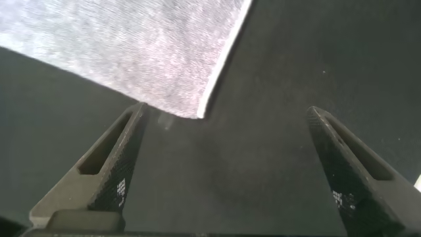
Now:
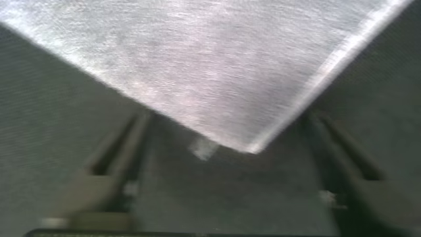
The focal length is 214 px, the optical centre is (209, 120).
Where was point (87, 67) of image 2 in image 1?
[105, 81]
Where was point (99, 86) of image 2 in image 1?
[109, 91]
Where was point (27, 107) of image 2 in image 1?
[72, 110]
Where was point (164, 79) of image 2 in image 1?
[142, 81]
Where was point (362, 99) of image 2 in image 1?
[253, 75]
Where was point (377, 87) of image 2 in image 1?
[259, 67]
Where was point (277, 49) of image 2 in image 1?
[195, 56]
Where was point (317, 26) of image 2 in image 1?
[211, 41]
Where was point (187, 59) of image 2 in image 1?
[152, 68]
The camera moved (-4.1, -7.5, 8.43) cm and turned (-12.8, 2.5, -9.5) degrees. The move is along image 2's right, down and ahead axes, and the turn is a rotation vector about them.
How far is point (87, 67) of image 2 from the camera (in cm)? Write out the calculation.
Match in image 1: (105, 81)
Lens distortion: small
Without the rotation = (105, 81) rotated by (12.8, -2.5, 9.5) degrees = (97, 7)
Disparity in y = 7 - 67 = -60 px
Pixels from centre = 7 - 120 = -113 px
Depth = (focal length · move down - pixels from centre · move ahead) / disparity = (214 · (-7.5) - (-113) · 8.43) / (-60) = (-1605 - (-952.59)) / (-60) = -652.41 / (-60) = 10.9 cm
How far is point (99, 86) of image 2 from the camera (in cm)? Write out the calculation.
Match in image 1: (109, 91)
Lens distortion: small
Without the rotation = (109, 91) rotated by (12.8, -2.5, 9.5) degrees = (101, 20)
Disparity in y = 20 - 86 = -66 px
Pixels from centre = 20 - 120 = -100 px
Depth = (focal length · move down - pixels from centre · move ahead) / disparity = (214 · (-7.5) - (-100) · 8.43) / (-66) = (-1605 - (-843)) / (-66) = -762 / (-66) = 11.5 cm
